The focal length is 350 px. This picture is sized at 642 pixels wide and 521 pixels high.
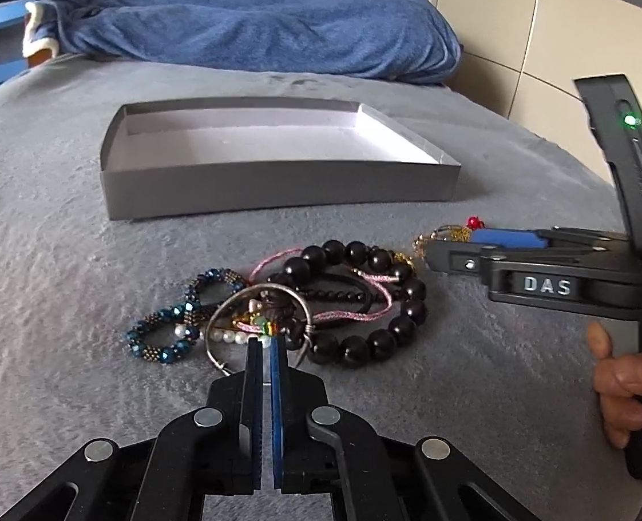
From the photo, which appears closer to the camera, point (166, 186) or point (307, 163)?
point (166, 186)

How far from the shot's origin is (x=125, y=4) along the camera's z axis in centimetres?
84.9

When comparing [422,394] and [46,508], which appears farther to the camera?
[422,394]

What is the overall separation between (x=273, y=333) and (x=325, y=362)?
1.03 inches

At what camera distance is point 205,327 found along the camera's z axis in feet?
0.501

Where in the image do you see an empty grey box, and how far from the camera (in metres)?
[280, 181], 0.230 metres

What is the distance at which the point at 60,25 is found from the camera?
2.000ft

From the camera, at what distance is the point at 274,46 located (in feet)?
2.888

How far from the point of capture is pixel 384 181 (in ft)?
0.879

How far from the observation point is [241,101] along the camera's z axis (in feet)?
1.188

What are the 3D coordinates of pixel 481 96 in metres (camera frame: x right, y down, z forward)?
(0.863, -0.834, 1.561)

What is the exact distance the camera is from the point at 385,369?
153 millimetres

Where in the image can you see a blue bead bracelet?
[165,334]

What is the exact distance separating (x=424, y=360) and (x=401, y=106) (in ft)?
2.097

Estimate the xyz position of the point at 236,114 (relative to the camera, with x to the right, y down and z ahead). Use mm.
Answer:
(-91, -165, 366)

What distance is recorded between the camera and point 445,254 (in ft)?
0.654

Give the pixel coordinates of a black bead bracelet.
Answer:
[376, 306]

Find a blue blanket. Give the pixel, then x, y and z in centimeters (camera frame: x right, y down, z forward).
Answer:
[257, 26], at (-16.0, -68.1, 85.0)

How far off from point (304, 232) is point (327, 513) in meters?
0.170

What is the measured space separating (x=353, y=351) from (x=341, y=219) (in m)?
0.124
